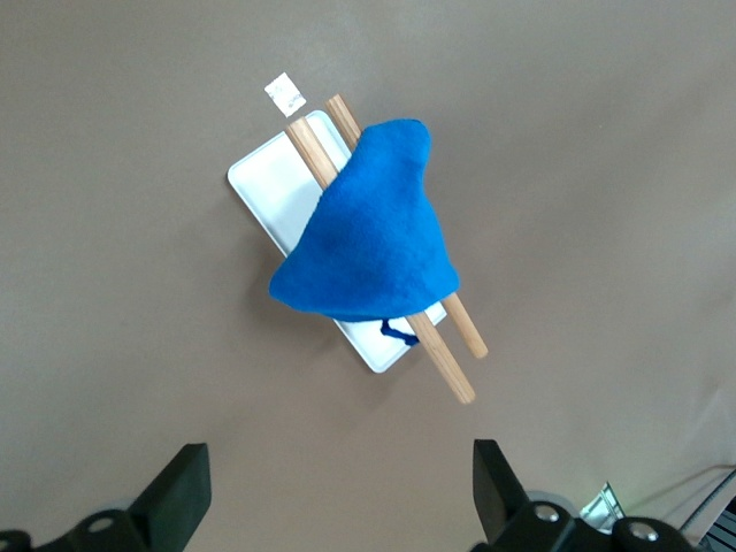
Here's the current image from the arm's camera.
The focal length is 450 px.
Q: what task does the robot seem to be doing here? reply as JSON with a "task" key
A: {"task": "reaching toward a pile of items, probably to pick something up"}
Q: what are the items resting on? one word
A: Floor
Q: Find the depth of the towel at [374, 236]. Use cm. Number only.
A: 28.0
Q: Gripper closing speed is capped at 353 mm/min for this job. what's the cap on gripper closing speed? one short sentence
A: Gripper closing speed is capped at 353 mm/min.
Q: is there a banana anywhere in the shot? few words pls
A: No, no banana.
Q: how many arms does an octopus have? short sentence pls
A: An octopus has eight arms.
